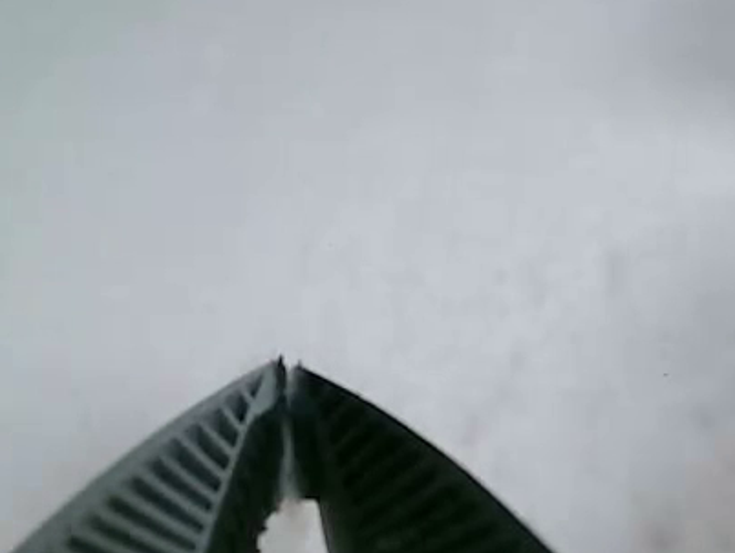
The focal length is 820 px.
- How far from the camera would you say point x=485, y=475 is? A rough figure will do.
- 22 cm, roughly.
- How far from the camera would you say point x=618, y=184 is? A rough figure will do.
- 27 cm, roughly.
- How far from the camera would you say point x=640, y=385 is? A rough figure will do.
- 22 cm, roughly.
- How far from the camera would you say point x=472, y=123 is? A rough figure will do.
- 30 cm, roughly.
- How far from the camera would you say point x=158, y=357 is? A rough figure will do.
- 26 cm, roughly.
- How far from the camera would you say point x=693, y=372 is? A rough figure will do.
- 22 cm, roughly.
